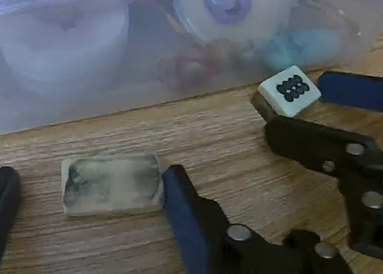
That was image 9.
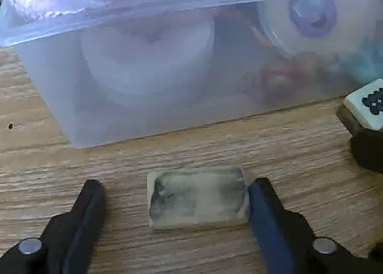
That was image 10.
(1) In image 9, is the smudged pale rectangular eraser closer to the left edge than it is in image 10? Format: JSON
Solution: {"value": "yes"}
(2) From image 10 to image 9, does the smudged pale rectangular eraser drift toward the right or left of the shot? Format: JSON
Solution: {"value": "left"}
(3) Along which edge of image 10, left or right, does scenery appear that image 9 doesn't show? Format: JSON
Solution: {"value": "left"}
